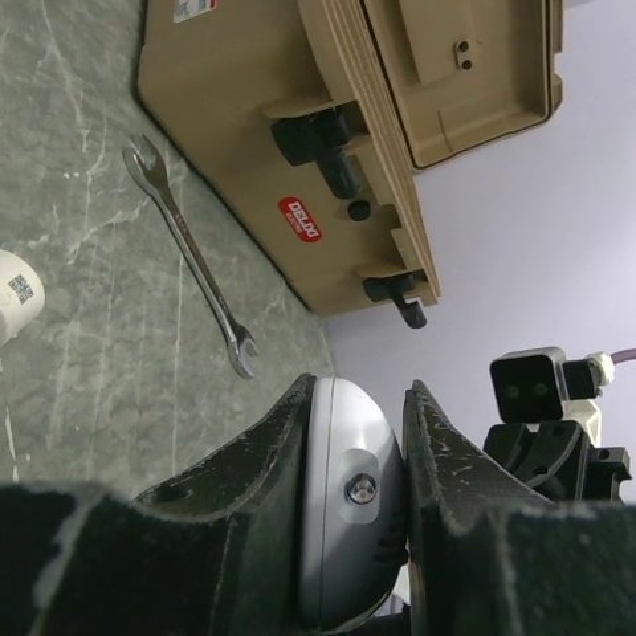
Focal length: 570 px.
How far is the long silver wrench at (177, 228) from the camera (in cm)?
48.3
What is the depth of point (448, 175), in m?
0.880
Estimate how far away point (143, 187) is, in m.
0.435
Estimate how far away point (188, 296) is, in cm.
46.3
